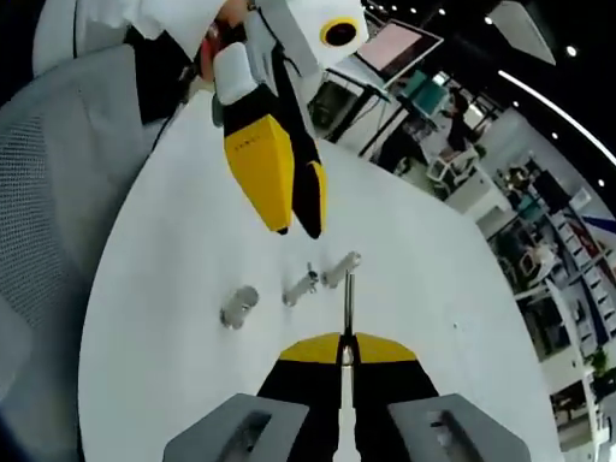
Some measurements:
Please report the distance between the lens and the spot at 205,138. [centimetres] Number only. 39.9
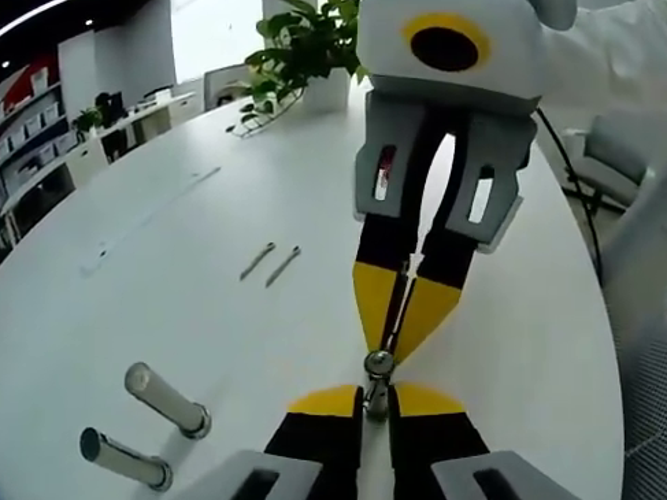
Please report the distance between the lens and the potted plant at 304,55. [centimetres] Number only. 62.1
